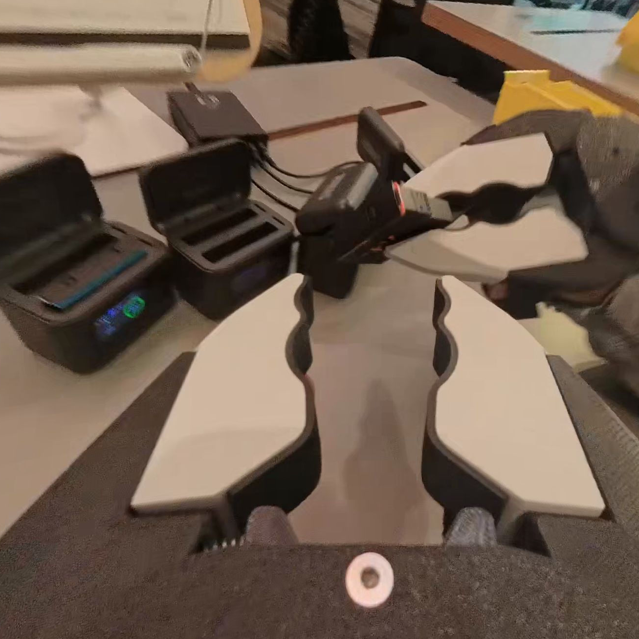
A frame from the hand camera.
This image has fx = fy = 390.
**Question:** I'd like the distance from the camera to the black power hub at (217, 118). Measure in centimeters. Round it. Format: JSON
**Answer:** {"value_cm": 41}

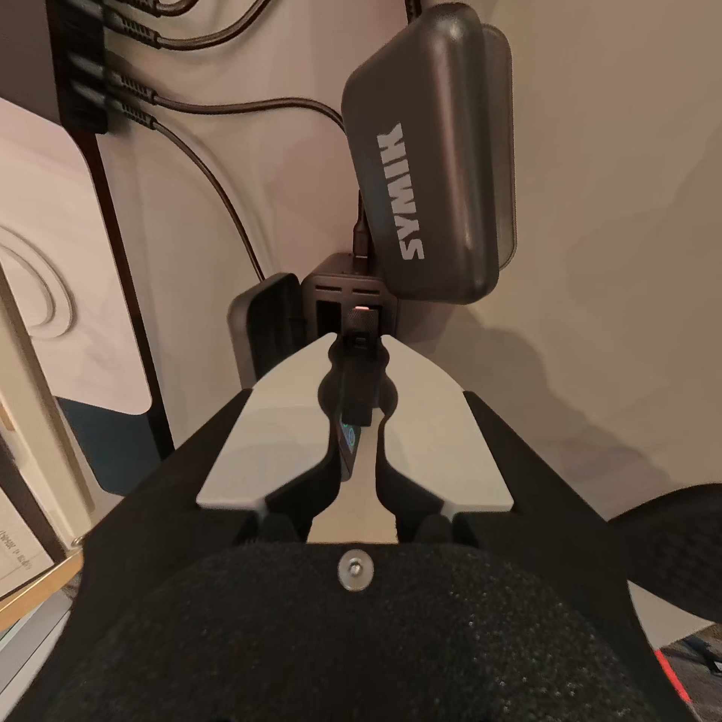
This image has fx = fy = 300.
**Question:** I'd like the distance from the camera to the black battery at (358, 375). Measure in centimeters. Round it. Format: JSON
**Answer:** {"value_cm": 15}

